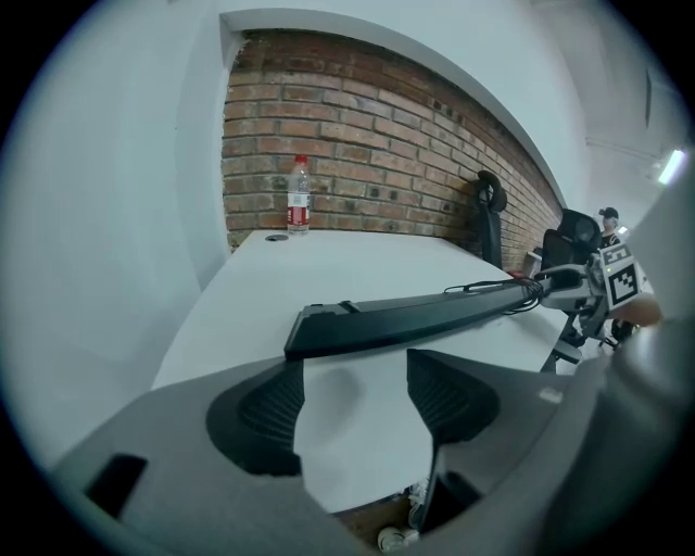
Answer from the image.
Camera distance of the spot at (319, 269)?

307 mm

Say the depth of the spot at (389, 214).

599 mm

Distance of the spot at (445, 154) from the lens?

530 mm

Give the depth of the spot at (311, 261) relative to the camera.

334 mm

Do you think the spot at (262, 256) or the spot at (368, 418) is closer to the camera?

the spot at (368, 418)

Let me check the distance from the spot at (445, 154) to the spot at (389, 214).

365 mm

